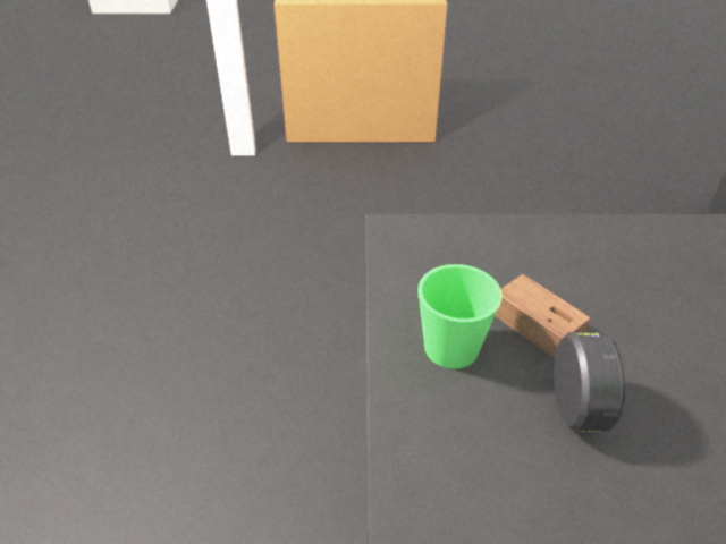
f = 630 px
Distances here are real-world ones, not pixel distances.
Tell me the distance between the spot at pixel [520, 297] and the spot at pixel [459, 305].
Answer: 6.5 cm
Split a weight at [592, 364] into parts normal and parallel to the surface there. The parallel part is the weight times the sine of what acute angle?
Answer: 20°
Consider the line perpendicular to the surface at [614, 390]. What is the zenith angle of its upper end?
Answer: 49°
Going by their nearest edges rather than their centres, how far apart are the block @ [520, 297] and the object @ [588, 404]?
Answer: 1.8 cm
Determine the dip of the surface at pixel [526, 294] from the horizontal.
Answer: 0°
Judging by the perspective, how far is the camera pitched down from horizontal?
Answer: 42°
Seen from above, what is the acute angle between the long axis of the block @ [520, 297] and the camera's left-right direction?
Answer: 50°
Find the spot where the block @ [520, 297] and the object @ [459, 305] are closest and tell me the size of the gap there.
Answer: 3.7 cm
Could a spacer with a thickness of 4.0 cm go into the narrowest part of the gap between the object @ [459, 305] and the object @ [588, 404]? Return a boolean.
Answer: true
